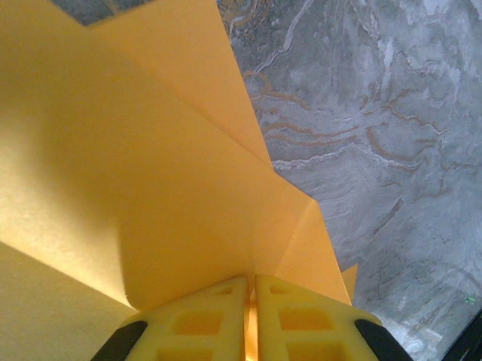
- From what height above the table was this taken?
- 6.3 centimeters
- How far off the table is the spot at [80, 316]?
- 0.0 centimeters
